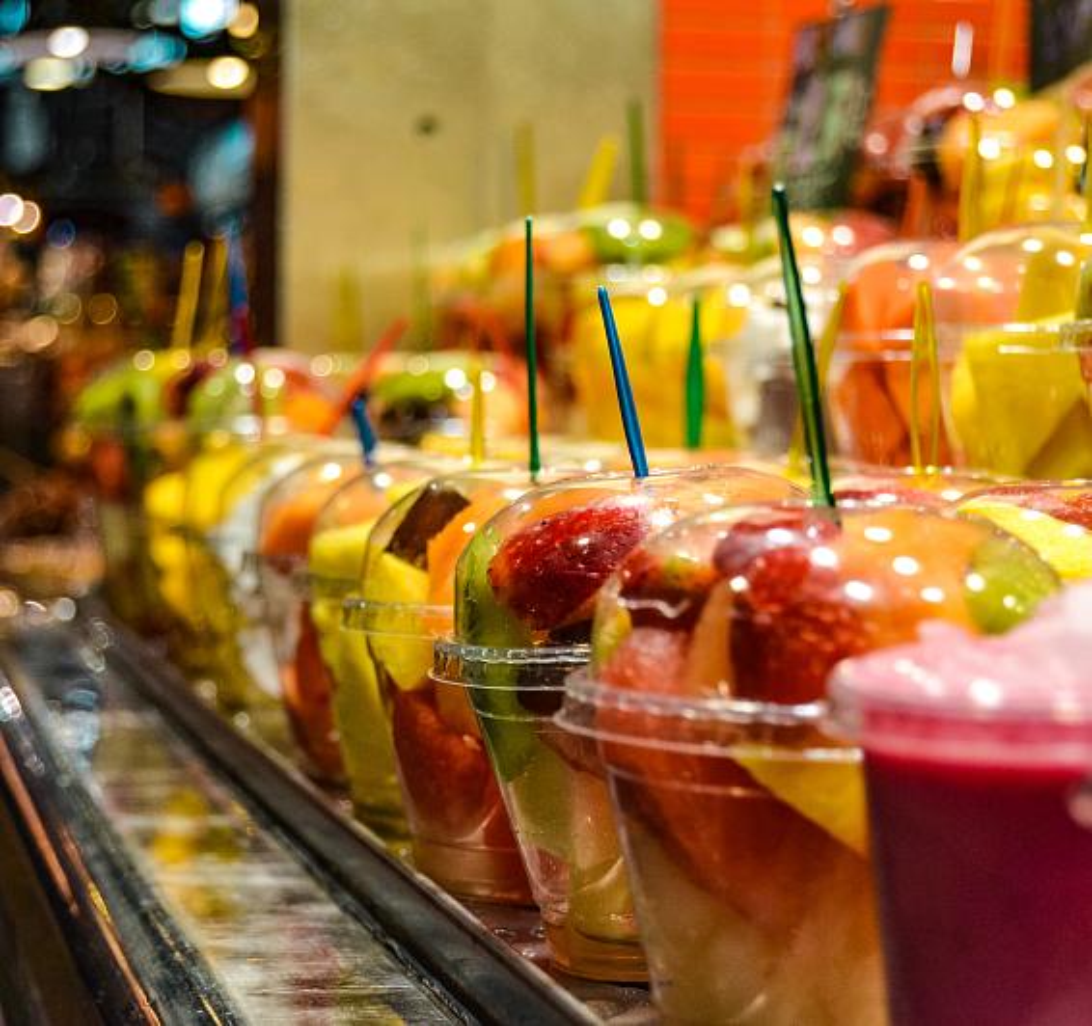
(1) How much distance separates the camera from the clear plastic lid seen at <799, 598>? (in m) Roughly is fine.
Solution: 0.58m
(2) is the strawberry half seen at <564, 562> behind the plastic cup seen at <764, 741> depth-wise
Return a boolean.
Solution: True
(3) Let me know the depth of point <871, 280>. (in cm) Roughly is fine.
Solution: 96cm
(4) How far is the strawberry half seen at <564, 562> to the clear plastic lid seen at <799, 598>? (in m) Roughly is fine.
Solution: 0.13m
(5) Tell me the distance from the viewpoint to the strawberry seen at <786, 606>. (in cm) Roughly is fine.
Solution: 58cm
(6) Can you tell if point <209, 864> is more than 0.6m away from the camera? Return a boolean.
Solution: True
